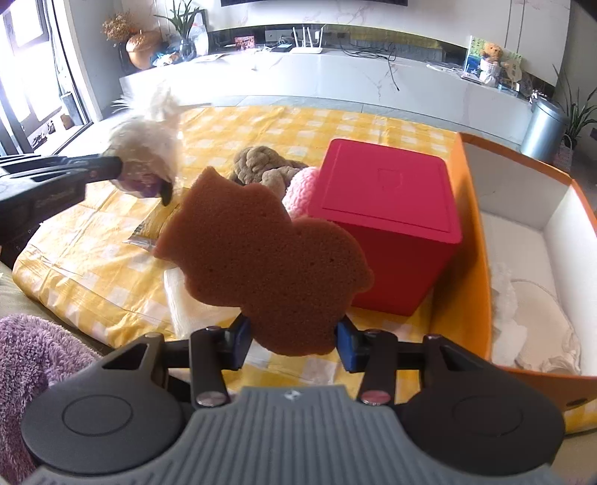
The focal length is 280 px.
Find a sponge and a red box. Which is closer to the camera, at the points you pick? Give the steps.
Sponge: at (261, 257), depth: about 11.8 cm
Red box: at (388, 220), depth: about 19.2 cm
Compare the depths: 11.8 < 19.2
Closer to the camera: sponge
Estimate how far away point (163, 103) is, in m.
0.196
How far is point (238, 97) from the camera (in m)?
1.707
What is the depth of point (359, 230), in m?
0.193
